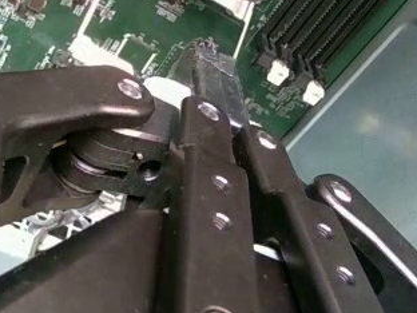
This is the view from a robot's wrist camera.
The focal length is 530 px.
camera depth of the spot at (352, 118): 0.241 m
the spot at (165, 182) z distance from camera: 0.105 m
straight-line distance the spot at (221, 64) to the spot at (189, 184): 0.078 m
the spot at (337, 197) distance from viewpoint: 0.123 m
